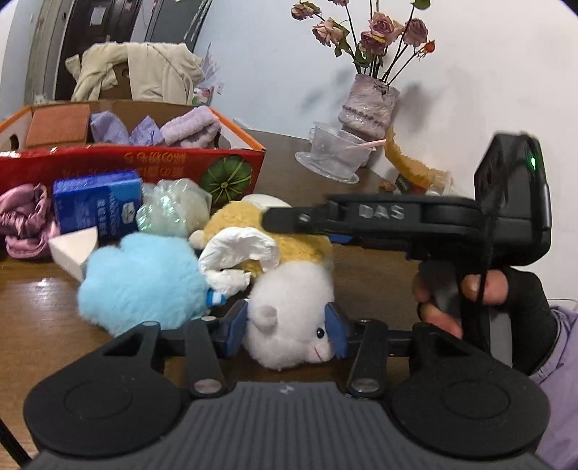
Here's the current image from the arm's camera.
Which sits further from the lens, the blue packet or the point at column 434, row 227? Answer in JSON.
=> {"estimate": "blue packet"}
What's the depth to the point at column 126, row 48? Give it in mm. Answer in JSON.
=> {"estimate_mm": 687}
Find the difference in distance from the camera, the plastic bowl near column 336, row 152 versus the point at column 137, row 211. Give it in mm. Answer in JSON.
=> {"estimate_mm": 314}
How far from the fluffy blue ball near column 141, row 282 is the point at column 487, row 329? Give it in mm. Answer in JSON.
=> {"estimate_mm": 196}
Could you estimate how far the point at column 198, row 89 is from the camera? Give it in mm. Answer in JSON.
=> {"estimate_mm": 1679}
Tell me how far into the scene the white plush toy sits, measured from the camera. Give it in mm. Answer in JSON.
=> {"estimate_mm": 157}
